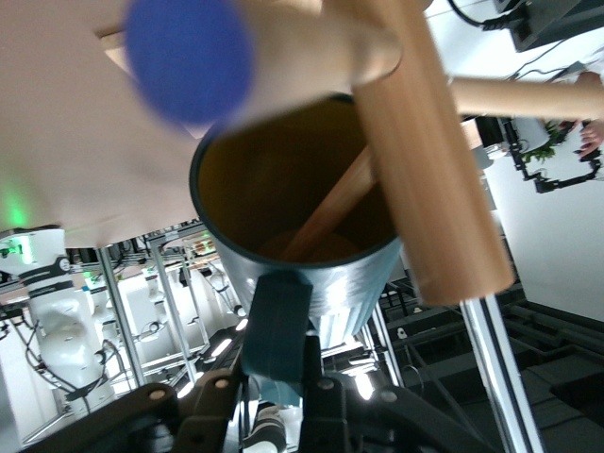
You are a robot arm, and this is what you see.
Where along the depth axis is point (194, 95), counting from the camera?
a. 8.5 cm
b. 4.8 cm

a

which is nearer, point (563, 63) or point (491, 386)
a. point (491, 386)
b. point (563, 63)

a

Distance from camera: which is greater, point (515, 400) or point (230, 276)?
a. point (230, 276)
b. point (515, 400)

b

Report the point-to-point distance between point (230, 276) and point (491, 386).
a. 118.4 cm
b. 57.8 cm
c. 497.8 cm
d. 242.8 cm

b

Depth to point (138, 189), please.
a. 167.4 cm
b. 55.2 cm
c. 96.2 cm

c

